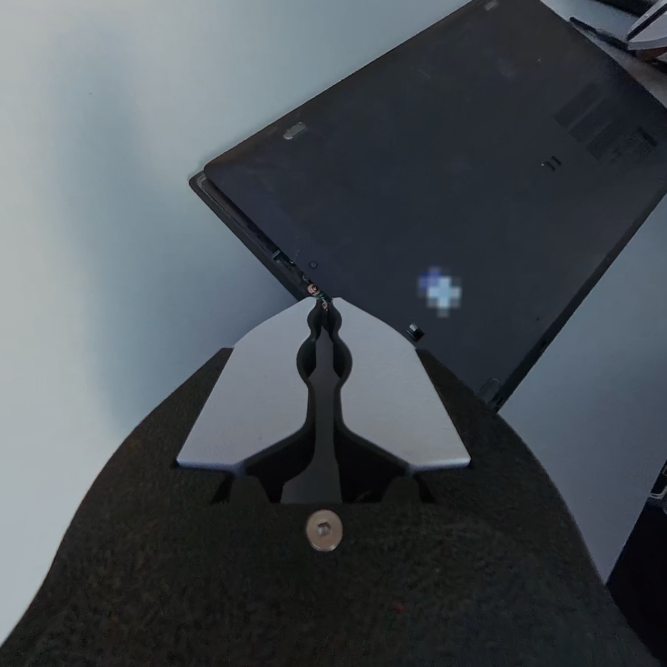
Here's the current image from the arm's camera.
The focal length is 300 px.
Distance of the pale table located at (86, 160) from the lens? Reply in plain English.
The pale table located at (86, 160) sits about 16.5 cm away.

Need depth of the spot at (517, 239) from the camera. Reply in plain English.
18.7 cm.

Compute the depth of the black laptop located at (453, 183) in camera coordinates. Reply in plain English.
It's about 18.8 cm away.

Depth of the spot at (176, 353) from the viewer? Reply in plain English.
That's 15.4 cm.

